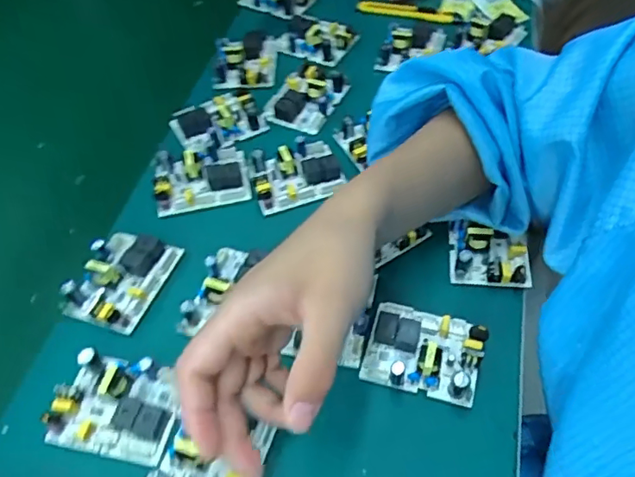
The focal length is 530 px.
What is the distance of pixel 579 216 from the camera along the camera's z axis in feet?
1.215

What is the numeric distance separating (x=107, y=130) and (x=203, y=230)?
0.918 metres

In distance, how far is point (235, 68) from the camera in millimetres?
591

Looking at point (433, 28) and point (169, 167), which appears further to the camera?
point (433, 28)

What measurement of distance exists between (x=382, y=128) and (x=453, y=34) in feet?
0.871

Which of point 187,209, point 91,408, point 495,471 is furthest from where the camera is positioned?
point 187,209

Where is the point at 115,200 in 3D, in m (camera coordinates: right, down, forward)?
(-0.447, -0.082, 1.196)

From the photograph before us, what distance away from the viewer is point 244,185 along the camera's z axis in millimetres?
479

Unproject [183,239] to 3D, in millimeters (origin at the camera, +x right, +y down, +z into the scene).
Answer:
(-114, 1, 454)

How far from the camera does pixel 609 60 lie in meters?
0.325

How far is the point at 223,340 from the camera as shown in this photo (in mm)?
258

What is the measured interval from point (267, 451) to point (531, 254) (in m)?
0.252

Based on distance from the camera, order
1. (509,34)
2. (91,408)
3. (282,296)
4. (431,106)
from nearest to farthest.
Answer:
1. (282,296)
2. (91,408)
3. (431,106)
4. (509,34)

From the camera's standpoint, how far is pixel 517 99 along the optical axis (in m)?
0.373

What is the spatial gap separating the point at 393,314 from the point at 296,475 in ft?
0.429

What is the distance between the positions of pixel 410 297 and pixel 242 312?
180mm

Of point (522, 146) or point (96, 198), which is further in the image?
point (96, 198)

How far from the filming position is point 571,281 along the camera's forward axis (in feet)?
1.101

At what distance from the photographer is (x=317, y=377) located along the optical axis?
0.811 ft

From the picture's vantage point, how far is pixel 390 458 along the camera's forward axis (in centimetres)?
34.3

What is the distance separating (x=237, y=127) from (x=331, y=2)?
0.268m

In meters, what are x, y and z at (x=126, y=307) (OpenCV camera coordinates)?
(-0.149, 0.054, 0.419)

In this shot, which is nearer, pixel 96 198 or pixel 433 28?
pixel 433 28
